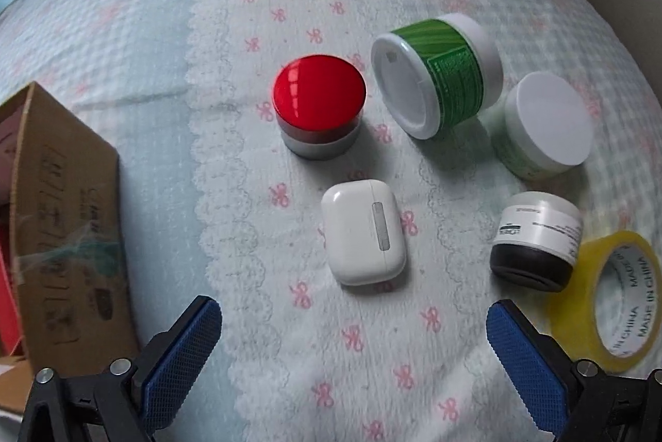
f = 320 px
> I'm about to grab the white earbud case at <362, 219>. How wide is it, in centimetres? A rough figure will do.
4 cm.
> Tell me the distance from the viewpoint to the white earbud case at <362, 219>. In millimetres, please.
167 mm.
